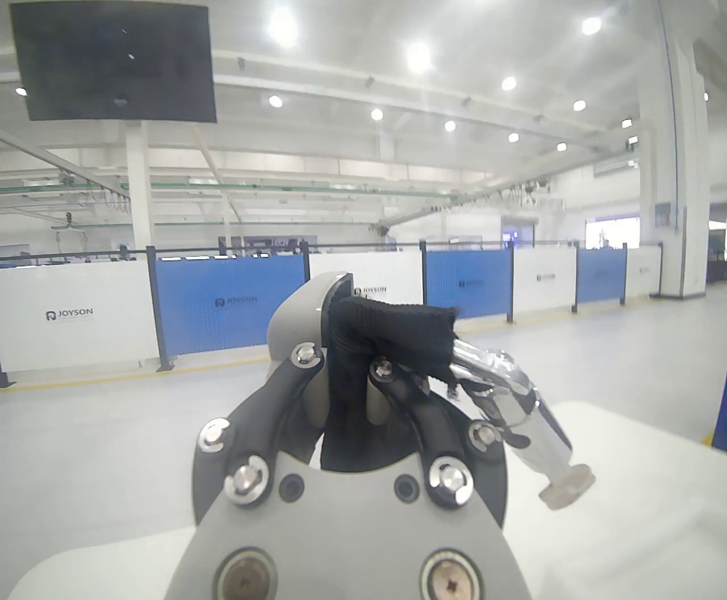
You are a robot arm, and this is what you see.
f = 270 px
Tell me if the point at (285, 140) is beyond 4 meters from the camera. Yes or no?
Yes
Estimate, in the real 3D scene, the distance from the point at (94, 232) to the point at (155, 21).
Roughly 6.78 meters
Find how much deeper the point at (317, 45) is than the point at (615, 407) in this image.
Roughly 2.83 meters
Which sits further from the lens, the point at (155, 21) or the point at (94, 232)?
The point at (94, 232)
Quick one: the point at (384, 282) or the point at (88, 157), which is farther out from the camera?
The point at (88, 157)
